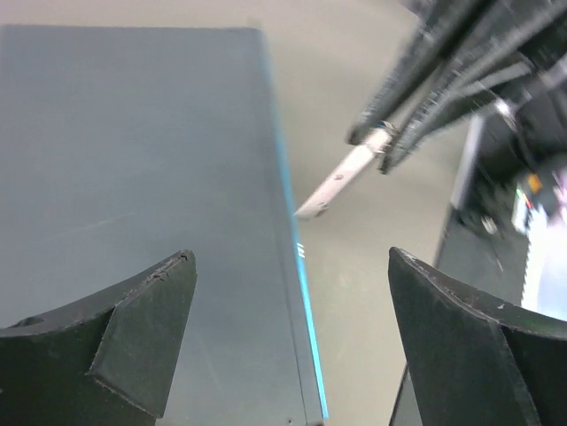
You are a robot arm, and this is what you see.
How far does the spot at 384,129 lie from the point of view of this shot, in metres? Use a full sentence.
In camera coordinates, the spot at 384,129 has a depth of 0.139 m.
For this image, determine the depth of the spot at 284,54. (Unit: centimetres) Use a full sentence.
The depth of the spot at 284,54 is 48.1 cm.
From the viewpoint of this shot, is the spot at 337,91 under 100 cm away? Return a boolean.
true
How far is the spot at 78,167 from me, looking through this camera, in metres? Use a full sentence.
The spot at 78,167 lies at roughly 0.336 m from the camera.
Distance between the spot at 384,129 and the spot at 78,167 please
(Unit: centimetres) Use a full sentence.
The vector from the spot at 384,129 to the spot at 78,167 has a length of 31.4 cm.
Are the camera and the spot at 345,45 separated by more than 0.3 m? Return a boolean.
true
